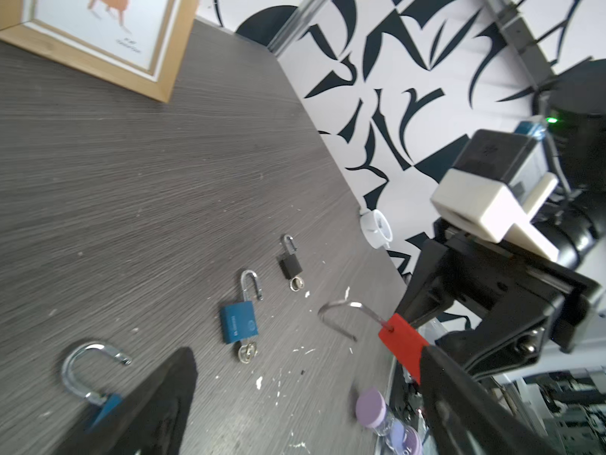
Compute the norm of the vector from the small black padlock near (291, 265) to the red padlock near (400, 347). Tell me briefly. Answer: The distance is about 216 mm.
Nearer to camera: the small black padlock near (291, 265), or the red padlock near (400, 347)? Tell me briefly. Answer: That's the red padlock.
From this vantage point, how far off is the surface at (524, 145)? Tell me briefly. Answer: The depth is 117 mm.
Range to the surface at (23, 334)? Tell me briefly. Answer: 165 mm.
From where the camera sits, does the surface at (586, 96) lie nearer than the surface at (263, 345)? Write 1 for yes and 0 for no. Answer: 1
The surface at (458, 76) vs the surface at (220, 248), which is nearer the lens? Tell me briefly. Answer: The surface at (220, 248), by the look of it.
Give me the range from the camera to the surface at (17, 70). Tell me briefly. Answer: The surface at (17, 70) sits about 217 mm away.
Based on this photo, what's the distance between the surface at (458, 76) and the surface at (17, 70)? Tell me briefly. Answer: It comes to 729 mm.
